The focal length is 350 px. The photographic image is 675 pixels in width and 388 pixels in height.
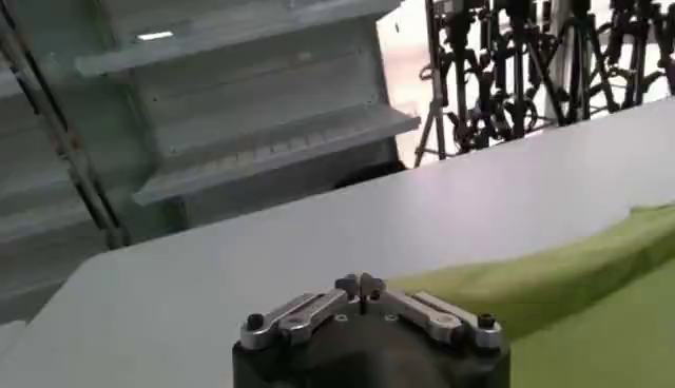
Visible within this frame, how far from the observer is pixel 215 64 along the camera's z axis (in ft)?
4.081

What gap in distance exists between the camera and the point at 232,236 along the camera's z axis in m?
0.502

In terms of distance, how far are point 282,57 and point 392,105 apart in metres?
0.482

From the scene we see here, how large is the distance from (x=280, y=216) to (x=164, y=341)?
0.772 feet

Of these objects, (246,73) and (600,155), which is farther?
(246,73)

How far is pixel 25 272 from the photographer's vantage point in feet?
4.283

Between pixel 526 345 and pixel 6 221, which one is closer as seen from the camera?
pixel 526 345

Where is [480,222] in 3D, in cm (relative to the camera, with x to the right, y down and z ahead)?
(16.6, 2.9, 40.8)

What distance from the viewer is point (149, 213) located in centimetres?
112.5

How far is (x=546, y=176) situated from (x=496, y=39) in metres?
0.942

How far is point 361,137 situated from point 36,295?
1365 mm

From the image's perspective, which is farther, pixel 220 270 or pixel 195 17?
pixel 195 17

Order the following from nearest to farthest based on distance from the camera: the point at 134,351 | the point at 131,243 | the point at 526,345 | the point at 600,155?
the point at 526,345 → the point at 134,351 → the point at 600,155 → the point at 131,243

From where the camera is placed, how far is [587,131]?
58.7cm

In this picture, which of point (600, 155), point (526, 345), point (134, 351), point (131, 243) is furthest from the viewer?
point (131, 243)

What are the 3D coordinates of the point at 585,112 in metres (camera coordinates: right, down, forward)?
(0.942, -0.328, 1.314)

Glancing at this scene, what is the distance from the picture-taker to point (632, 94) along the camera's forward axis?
4.606 ft

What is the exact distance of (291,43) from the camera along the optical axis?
1274 millimetres

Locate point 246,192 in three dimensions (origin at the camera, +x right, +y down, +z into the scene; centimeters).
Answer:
(-36.8, -2.3, 138.9)

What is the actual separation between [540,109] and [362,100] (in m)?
0.829

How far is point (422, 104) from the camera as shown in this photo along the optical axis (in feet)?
4.923

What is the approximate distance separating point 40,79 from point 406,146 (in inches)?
49.03

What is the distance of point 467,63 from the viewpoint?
1227 millimetres
